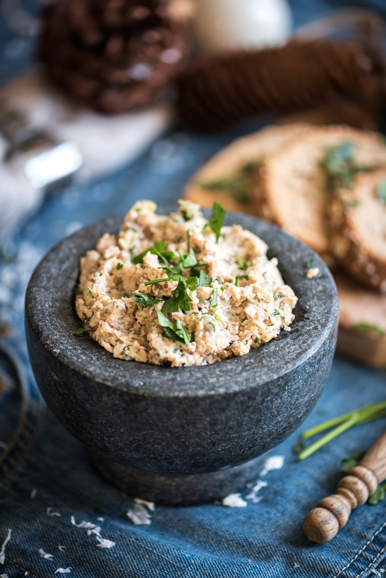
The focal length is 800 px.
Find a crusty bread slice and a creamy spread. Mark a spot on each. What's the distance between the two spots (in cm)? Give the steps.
Crusty bread slice: pixel (235, 164), depth: about 53.9 cm
Creamy spread: pixel (181, 289), depth: about 32.1 cm
Difference in the image plane: about 9.0 cm
Depth difference = 53.9 - 32.1 = 21.8 cm
Straight-line distance = sqrt(difference in the image plane^2 + depth difference^2) = sqrt(9.0^2 + 21.8^2) = 23.6 cm
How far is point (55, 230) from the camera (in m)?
0.537
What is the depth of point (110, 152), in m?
0.579
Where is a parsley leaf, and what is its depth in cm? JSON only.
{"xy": [156, 252], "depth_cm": 34.3}
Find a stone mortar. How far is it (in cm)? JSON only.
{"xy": [180, 397], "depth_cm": 30.4}
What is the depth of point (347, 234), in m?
0.436
